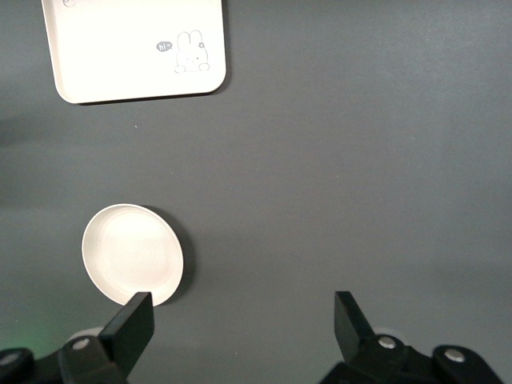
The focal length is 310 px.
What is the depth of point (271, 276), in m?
0.545
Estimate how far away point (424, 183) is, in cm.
47.6
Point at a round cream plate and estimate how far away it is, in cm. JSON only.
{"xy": [132, 254], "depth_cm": 57.6}
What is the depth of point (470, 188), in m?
0.466
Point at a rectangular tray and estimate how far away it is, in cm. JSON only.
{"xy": [135, 49], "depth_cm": 51.0}
